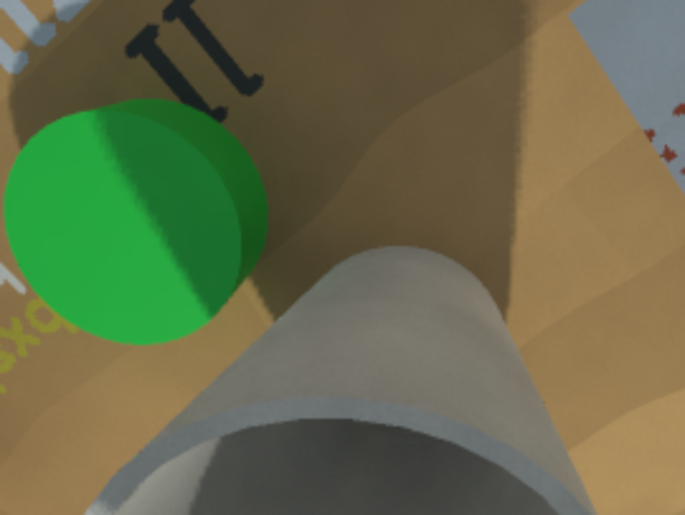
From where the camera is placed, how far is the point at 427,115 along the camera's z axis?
7.18 inches

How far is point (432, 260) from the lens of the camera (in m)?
0.181

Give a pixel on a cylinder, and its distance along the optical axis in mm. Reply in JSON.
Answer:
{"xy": [135, 219], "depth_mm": 173}

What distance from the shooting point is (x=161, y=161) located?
0.553 ft

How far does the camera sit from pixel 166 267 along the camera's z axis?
17.6cm

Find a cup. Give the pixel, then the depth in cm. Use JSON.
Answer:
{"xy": [313, 503], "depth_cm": 17.2}

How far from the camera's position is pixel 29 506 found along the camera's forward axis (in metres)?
0.234

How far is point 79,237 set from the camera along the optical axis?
17.7 centimetres

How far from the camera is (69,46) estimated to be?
0.191 meters
